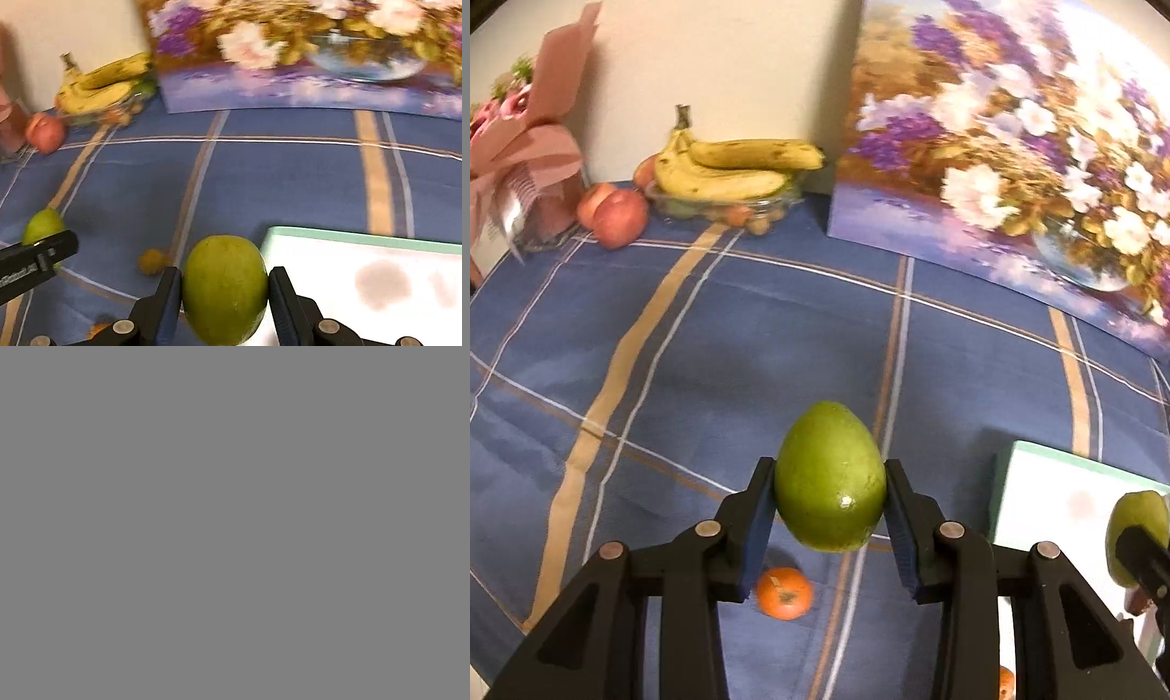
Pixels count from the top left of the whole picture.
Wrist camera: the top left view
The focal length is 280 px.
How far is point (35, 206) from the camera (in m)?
0.397
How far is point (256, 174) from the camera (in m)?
0.322
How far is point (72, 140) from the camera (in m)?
0.487
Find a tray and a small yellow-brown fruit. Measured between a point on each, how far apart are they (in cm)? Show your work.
Tray: pixel (383, 243), depth ~ 21.9 cm
Small yellow-brown fruit: pixel (151, 261), depth ~ 27.4 cm
Difference in the image plane ~ 21.9 cm
Depth difference = 27.4 - 21.9 = 5.5 cm
Total distance = sqrt(difference in the image plane**2 + depth difference**2) = sqrt(21.9**2 + 5.5**2) = 22.6 cm
